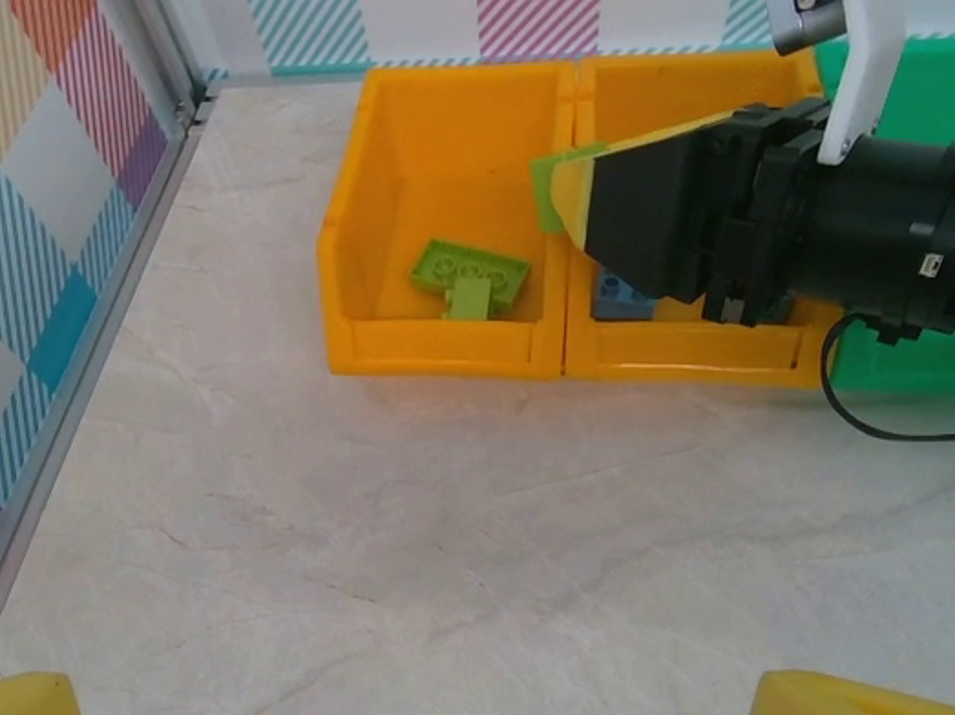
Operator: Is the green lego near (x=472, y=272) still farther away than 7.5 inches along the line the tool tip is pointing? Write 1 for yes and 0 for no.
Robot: 1
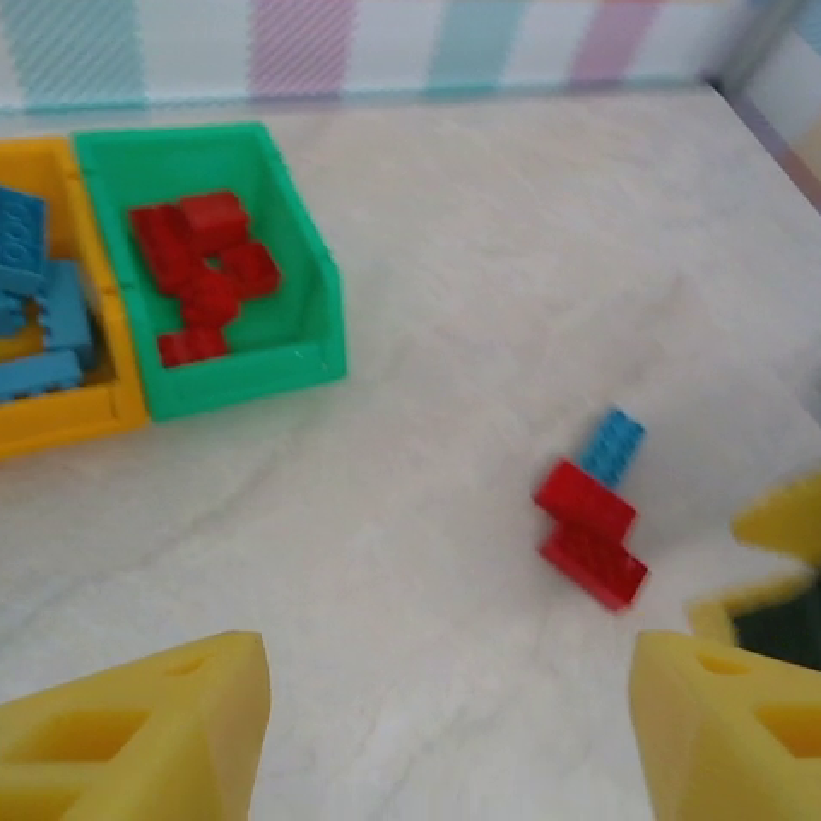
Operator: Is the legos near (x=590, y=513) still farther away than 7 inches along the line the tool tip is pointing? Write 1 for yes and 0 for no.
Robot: 1
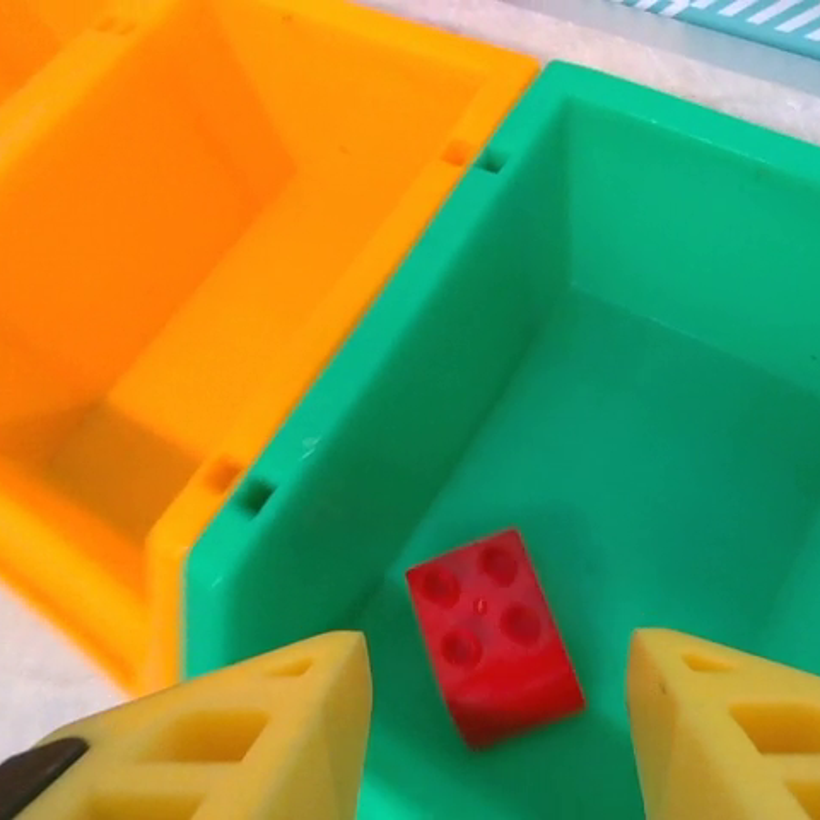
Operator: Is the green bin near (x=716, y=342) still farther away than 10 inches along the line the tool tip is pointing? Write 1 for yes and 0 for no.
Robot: 0
